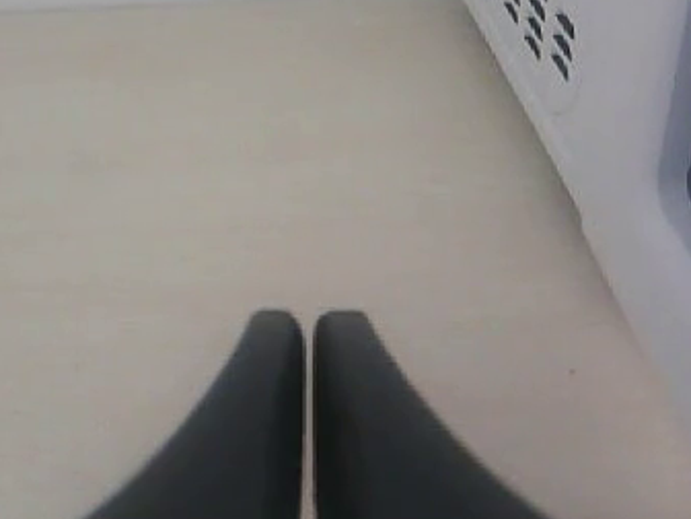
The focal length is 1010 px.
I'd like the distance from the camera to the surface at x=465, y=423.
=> 36.4 cm
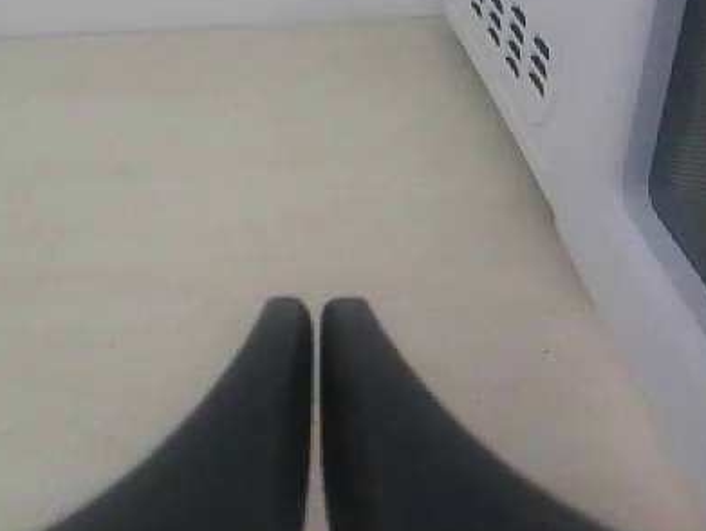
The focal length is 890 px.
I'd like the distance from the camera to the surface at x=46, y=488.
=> 33.0 cm
